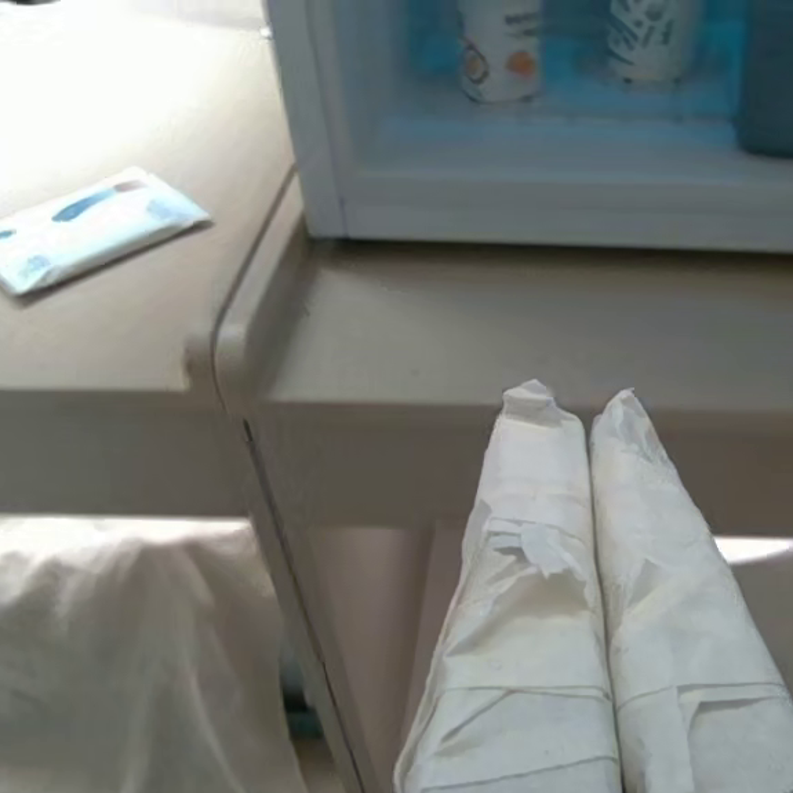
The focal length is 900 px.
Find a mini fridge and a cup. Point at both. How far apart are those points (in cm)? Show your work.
Mini fridge: pixel (640, 208), depth ~ 47.2 cm
Cup: pixel (498, 48), depth ~ 49.9 cm
Gap in the image plane ~ 12.4 cm
Depth gap = 49.9 - 47.2 = 2.7 cm
Distance = sqrt(gap in the image plane**2 + depth gap**2) = sqrt(12.4**2 + 2.7**2) = 12.7 cm
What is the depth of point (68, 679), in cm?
79.3
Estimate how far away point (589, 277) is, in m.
0.487
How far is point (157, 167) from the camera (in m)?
0.600
